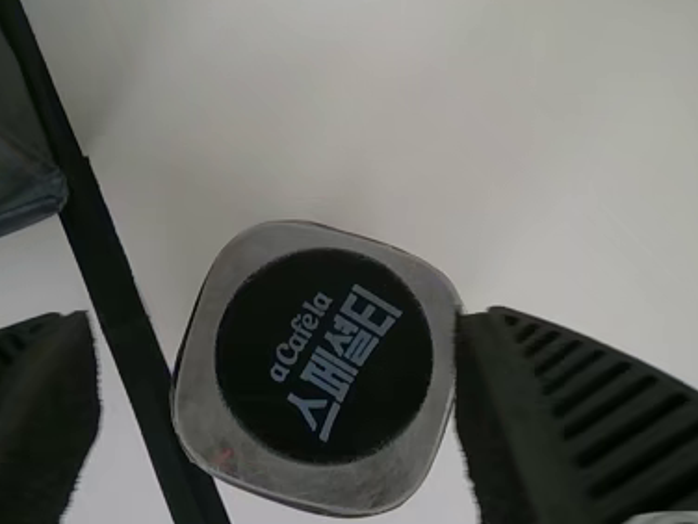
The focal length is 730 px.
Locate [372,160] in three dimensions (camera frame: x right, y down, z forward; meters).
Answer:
(0.009, -0.042, 0.305)

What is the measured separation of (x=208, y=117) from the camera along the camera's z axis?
0.30 metres

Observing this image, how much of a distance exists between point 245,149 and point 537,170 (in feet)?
0.40

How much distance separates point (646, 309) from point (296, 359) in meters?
0.22

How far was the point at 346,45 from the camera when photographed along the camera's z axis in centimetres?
31.4

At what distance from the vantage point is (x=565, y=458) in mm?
82

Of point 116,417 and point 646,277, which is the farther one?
point 646,277

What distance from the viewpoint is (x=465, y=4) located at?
320 millimetres

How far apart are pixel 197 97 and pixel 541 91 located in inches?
5.72

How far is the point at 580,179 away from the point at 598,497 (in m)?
0.25

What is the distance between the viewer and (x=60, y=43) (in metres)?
0.31

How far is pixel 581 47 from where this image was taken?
31.9 centimetres

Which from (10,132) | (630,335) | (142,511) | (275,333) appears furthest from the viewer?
(630,335)

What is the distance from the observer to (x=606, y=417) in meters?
0.09

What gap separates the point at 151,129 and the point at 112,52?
0.04 meters

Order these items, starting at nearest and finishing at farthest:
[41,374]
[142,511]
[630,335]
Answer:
[41,374]
[142,511]
[630,335]

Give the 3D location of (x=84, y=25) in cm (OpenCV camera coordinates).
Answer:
(-11.3, -10.1, 30.9)

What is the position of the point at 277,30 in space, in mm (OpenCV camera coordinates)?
(-31, -99, 313)

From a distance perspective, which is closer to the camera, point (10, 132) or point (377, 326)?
point (377, 326)

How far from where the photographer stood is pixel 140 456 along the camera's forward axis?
0.916ft

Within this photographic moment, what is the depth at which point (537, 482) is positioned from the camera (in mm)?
79

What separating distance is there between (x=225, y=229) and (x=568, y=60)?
16.4 cm
